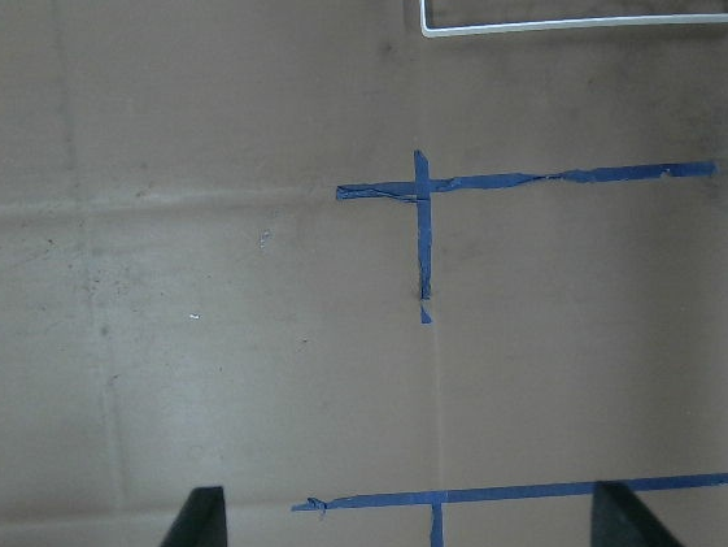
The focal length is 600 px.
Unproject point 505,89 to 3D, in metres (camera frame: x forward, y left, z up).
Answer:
(0.434, -0.101, 0.132)

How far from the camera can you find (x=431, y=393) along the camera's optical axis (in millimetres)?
460

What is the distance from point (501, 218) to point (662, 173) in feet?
0.40

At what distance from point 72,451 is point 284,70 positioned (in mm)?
331

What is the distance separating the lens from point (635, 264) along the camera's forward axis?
450mm

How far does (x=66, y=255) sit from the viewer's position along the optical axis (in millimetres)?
446

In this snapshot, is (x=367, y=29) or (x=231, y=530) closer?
(x=367, y=29)

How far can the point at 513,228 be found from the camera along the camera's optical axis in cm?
44.6

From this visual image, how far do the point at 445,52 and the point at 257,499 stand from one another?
36.4 centimetres

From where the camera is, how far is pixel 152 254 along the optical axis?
44.7 centimetres

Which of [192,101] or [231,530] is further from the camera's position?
[231,530]

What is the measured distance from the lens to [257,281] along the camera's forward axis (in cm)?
45.0

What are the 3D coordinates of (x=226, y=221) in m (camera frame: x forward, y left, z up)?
(0.444, 0.101, 0.038)

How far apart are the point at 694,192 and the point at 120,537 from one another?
51.2cm

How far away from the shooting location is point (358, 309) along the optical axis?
0.45 meters

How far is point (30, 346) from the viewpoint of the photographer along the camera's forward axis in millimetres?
454

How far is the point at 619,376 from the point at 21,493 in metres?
0.47

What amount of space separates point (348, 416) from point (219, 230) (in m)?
0.17

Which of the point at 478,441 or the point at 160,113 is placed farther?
the point at 478,441

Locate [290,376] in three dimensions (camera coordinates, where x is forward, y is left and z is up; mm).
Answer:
(458, 56, -78)

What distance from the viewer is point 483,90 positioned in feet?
1.42
